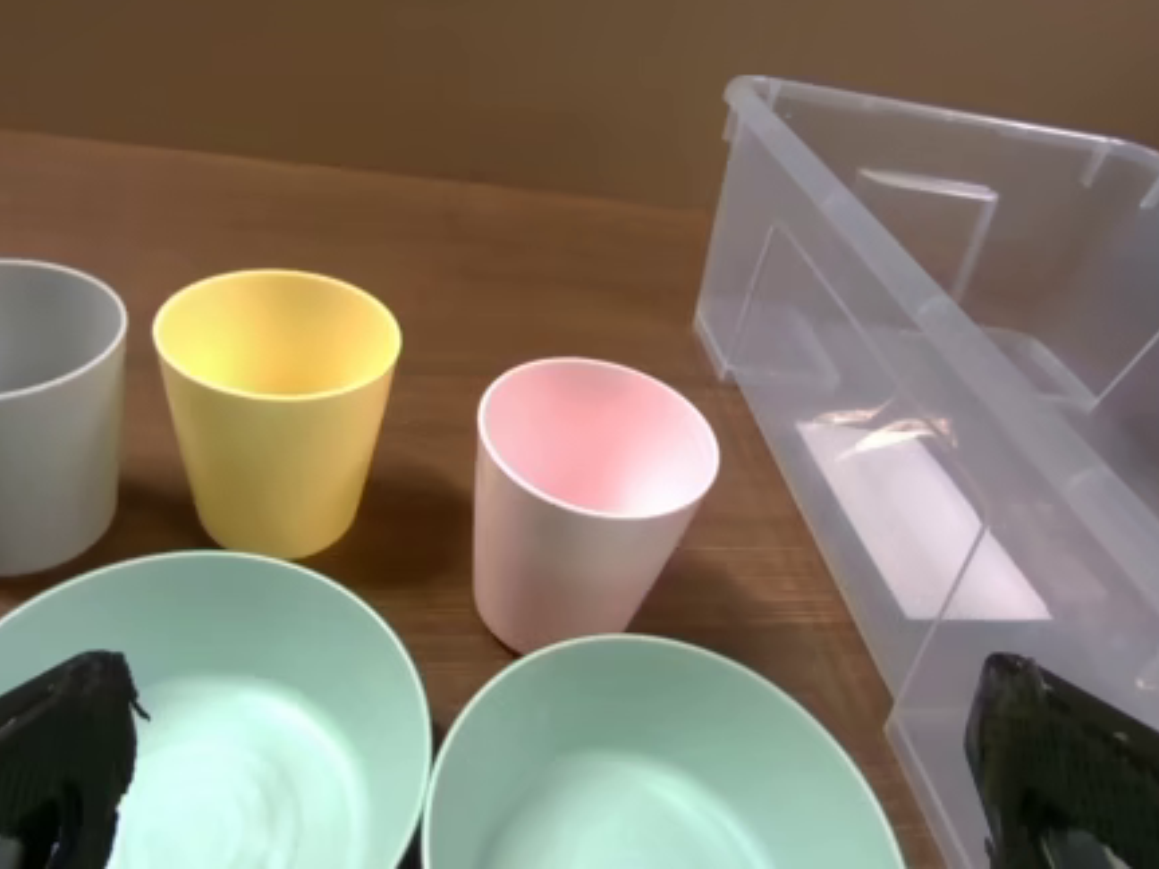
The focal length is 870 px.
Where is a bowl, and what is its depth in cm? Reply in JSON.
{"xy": [637, 757], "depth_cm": 26.3}
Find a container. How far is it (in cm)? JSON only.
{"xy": [988, 293], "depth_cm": 55.0}
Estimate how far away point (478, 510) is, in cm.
27.6
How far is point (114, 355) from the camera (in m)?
0.258
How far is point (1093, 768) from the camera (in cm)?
7.4
